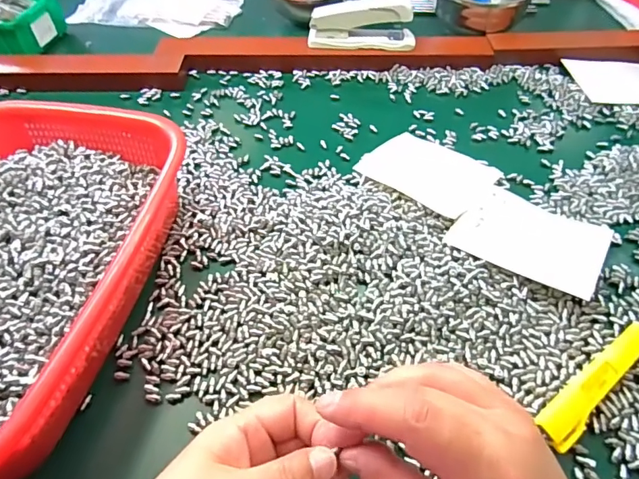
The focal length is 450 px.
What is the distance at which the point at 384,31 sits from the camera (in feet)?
1.717

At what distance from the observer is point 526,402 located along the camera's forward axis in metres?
0.293

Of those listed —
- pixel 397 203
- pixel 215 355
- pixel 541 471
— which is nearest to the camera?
pixel 541 471

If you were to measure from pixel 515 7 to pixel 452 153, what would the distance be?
0.245 m

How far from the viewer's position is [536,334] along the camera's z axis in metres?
0.321

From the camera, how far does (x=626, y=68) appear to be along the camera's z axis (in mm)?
532

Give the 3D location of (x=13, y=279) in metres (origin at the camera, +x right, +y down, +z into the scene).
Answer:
(-0.214, 0.028, 0.320)

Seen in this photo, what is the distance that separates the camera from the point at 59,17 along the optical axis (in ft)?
1.947

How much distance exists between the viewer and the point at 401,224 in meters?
0.376

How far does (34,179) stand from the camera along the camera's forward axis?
373mm

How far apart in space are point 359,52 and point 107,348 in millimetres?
420

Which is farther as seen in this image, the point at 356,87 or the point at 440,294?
the point at 356,87

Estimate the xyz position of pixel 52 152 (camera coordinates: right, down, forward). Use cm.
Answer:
(-23.1, -7.6, 39.1)

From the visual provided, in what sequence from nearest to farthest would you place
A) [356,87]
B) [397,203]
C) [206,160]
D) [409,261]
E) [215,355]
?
1. [215,355]
2. [409,261]
3. [397,203]
4. [206,160]
5. [356,87]

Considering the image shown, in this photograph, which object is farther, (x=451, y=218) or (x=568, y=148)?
(x=568, y=148)

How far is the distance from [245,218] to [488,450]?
0.271 metres

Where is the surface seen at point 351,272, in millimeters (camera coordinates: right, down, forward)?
(25, 26, 355)

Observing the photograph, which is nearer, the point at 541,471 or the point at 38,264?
the point at 541,471

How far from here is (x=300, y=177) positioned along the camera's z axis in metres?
0.427

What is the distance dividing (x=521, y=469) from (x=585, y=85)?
0.476 meters

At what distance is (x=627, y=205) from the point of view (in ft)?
1.295

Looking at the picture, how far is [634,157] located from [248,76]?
0.422 metres

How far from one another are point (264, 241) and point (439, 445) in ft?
0.768
